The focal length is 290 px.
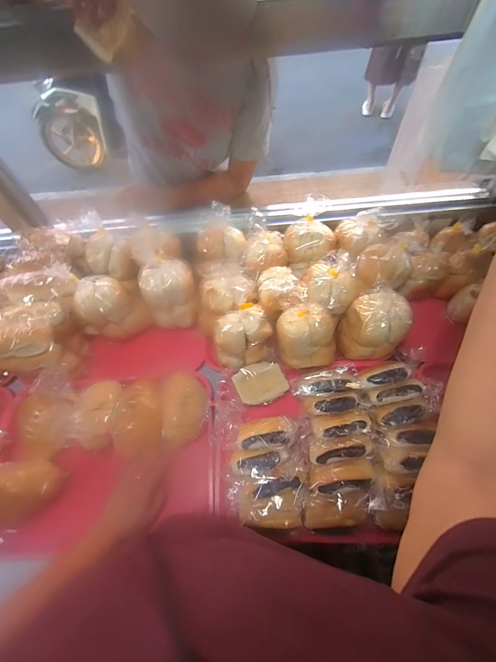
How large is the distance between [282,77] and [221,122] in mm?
1485

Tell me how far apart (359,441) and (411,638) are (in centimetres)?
35.1

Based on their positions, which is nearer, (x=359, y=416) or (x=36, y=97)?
(x=359, y=416)

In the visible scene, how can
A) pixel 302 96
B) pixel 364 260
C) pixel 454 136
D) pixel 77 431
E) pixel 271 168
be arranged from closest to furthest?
pixel 454 136 → pixel 77 431 → pixel 364 260 → pixel 302 96 → pixel 271 168

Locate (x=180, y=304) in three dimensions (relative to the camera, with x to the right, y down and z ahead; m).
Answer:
(-0.141, -0.056, 0.615)

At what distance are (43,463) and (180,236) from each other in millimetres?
522

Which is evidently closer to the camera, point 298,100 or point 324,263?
point 324,263

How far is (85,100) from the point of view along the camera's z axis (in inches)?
71.27

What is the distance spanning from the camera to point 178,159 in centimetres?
71.1

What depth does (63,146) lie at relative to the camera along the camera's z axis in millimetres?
2063

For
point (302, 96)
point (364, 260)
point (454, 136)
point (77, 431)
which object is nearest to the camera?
point (454, 136)

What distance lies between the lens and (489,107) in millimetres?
381

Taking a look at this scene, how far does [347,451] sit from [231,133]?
690 millimetres

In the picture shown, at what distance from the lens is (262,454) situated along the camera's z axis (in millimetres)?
486

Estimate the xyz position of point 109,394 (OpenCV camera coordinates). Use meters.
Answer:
(-0.268, 0.123, 0.562)

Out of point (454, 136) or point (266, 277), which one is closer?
point (454, 136)

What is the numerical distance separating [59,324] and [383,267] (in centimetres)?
64.5

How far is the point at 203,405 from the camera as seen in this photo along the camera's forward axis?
54.8cm

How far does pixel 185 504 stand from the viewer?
50.0cm

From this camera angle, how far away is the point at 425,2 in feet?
1.445

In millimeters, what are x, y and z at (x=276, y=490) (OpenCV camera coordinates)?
(45, 254, 465)

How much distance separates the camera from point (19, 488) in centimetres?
49.8

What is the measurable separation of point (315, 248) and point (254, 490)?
477mm
